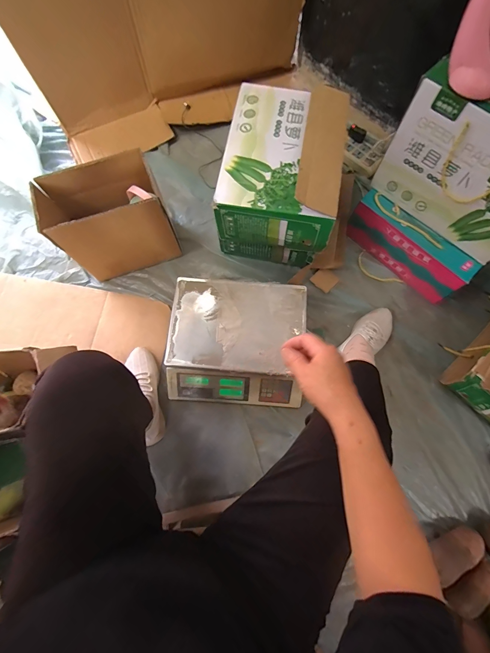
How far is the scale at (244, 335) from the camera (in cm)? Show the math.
Endpoints: (169, 330), (306, 330)
Real span: about 35.1 cm
Apparent span = 306 - 169 = 137 px
Focal length: about 300 px
Distance = focal length * real span / apparent span = 300 * 35.1 / 137 = 76.9 cm
